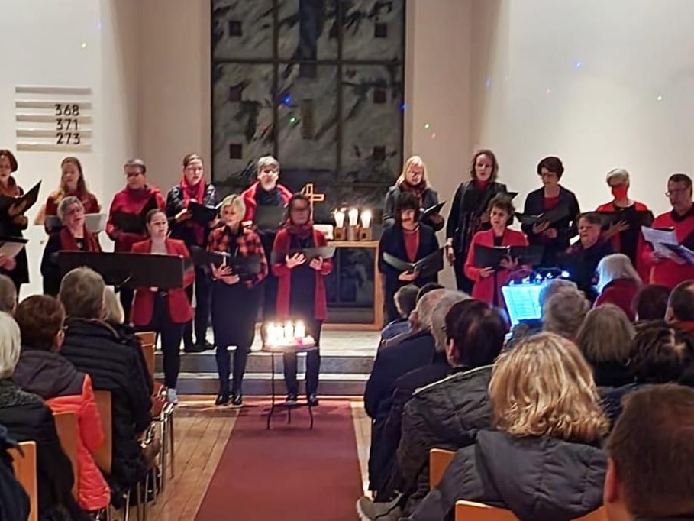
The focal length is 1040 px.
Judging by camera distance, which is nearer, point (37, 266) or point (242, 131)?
point (37, 266)

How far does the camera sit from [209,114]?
10.1 meters

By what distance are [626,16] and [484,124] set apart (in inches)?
65.0

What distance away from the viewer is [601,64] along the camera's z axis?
8111 mm

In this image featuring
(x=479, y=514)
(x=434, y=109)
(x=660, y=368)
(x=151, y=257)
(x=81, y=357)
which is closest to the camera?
(x=479, y=514)

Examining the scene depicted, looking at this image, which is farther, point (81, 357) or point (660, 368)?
point (81, 357)

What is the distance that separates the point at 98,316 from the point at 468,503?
2316mm

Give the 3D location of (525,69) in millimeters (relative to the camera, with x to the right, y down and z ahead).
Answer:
(1427, -1527, 8286)

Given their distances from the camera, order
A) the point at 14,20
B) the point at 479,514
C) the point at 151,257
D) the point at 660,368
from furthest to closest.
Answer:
the point at 14,20 → the point at 151,257 → the point at 660,368 → the point at 479,514

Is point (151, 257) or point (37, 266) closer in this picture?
point (151, 257)

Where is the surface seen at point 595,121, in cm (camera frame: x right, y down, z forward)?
(195, -109, 814)

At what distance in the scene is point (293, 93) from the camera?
33.6 feet

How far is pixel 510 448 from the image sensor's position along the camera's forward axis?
2339 millimetres

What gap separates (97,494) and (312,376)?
11.4 ft

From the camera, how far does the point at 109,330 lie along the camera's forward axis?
4.07 meters

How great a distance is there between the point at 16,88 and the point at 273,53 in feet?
9.37

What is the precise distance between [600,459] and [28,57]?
6.91 metres

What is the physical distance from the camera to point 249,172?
1020 cm

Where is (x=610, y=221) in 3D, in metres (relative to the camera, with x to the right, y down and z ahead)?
(1.68, -0.25, 6.62)

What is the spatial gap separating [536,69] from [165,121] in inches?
142

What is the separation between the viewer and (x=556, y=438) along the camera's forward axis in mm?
2377

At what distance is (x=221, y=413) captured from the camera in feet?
22.5

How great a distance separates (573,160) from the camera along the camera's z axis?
323 inches
